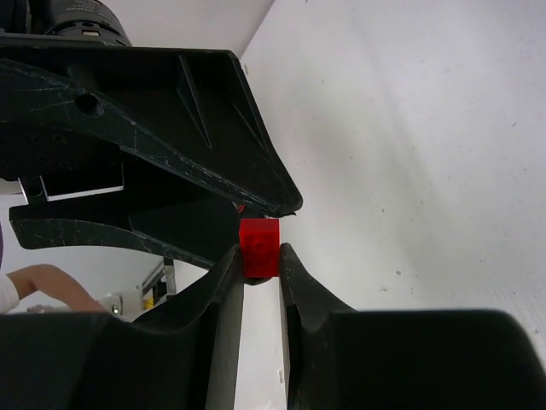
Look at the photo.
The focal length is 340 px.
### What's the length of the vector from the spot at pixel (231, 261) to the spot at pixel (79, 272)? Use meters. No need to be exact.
around 1.25 m

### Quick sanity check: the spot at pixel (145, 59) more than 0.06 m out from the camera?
yep

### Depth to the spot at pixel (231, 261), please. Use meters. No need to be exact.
around 0.12 m

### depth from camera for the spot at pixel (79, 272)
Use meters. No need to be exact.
around 1.16 m

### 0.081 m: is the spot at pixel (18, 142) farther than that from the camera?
yep

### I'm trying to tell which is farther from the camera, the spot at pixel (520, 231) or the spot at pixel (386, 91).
the spot at pixel (386, 91)

